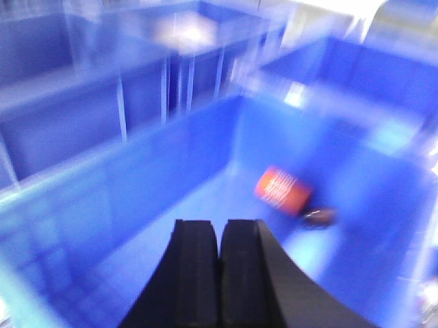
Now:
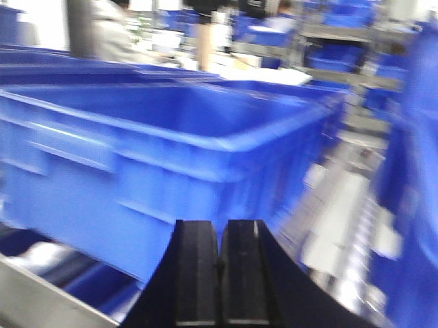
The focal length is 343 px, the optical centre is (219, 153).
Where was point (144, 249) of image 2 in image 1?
out of view
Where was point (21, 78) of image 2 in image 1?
[42, 116]
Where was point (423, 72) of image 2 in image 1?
out of view
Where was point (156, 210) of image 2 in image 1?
out of view
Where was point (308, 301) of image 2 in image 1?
on the gripper
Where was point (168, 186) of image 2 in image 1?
out of view
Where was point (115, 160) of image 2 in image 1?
out of view
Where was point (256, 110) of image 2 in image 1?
[342, 153]
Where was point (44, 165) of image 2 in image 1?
out of view
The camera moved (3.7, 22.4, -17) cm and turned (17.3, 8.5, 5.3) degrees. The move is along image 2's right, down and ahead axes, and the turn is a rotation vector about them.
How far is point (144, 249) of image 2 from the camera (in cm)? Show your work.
Same point in image 1: out of view, so can't triangulate
Depth ≈ 31.2 cm
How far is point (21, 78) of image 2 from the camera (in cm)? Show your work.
Same point in image 1: (42, 116)
Lens distortion: small
Corrected for the turn = (42, 116) rotated by (-17.3, -8.5, -5.3) degrees = (-31, 243)
Parallax in y = 243 - 78 = 165 px
Pixels from centre = 243 - 153 = 90 px
Depth = (focal length * move down - pixels from centre * move ahead) / parallax = (343 * 22.4 - 90 * (-17)) / 165 = (7683.2 - (-1530)) / 165 = 9213.2 / 165 = 55.8 cm
